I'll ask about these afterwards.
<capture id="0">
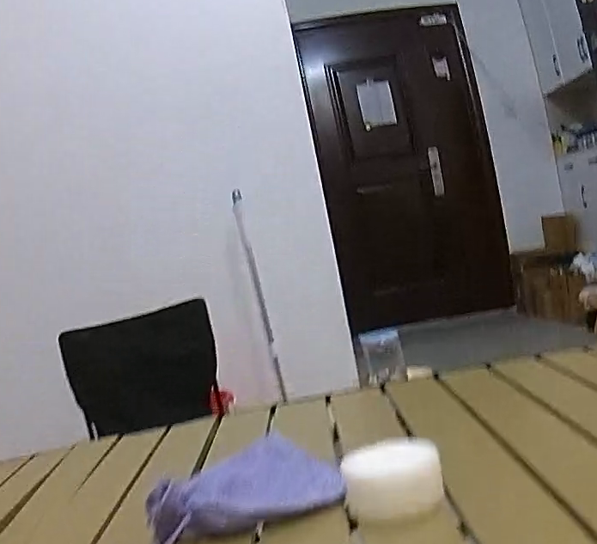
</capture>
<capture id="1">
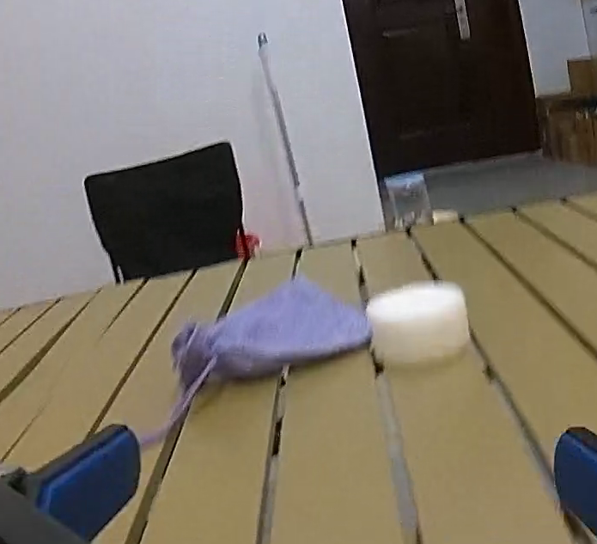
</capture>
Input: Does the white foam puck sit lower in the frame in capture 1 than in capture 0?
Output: no
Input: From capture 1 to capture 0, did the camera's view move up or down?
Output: up
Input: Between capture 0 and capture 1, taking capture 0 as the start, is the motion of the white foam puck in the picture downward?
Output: no
